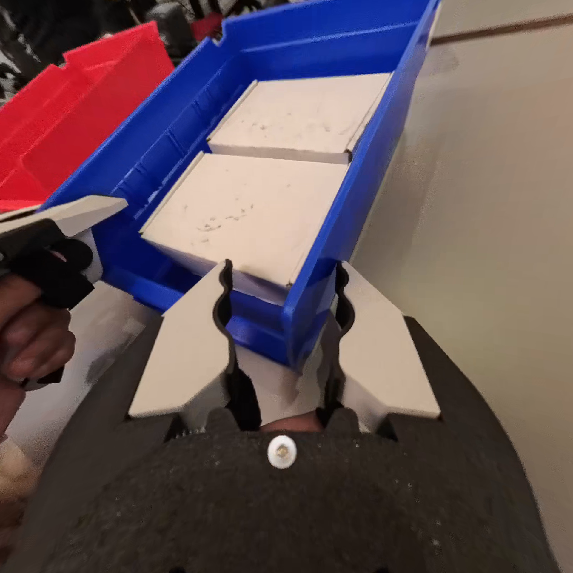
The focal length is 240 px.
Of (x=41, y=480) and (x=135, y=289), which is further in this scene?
(x=135, y=289)

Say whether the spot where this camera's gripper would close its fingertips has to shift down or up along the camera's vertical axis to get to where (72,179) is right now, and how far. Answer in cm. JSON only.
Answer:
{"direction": "up", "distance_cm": 6.6}

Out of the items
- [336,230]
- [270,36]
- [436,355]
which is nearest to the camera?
[436,355]

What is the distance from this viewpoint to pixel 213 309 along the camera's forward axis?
0.094 meters

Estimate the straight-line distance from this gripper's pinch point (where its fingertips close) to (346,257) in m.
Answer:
0.054

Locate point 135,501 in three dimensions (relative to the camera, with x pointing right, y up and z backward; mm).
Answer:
(-27, -38, -43)

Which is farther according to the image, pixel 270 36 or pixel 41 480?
pixel 270 36

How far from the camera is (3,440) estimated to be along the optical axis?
0.732 ft

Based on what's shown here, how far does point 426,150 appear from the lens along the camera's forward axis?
0.236 meters

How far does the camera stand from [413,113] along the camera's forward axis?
26.4 cm

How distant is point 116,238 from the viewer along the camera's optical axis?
0.210m

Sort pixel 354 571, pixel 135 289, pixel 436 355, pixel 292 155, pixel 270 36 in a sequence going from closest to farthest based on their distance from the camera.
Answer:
pixel 354 571 < pixel 436 355 < pixel 135 289 < pixel 292 155 < pixel 270 36

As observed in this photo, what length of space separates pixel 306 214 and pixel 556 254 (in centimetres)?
17.2

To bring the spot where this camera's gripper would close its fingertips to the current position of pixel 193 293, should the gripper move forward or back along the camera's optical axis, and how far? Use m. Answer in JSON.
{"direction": "back", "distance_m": 0.049}

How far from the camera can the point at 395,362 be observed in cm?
7.3

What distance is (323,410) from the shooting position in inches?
6.26

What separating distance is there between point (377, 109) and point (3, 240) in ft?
0.726

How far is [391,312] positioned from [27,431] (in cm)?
31.9

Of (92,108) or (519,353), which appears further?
(92,108)

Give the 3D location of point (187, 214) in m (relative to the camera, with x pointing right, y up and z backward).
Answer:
(-0.083, 0.060, -0.202)

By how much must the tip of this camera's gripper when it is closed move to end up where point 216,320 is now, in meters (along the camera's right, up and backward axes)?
(-0.025, -0.028, 0.063)

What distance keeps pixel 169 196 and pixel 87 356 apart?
173 millimetres

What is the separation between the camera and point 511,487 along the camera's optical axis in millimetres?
48

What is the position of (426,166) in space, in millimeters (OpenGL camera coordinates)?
(132, 113, -227)

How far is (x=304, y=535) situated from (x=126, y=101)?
0.444m

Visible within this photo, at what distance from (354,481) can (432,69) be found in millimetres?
419

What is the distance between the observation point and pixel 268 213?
177 millimetres
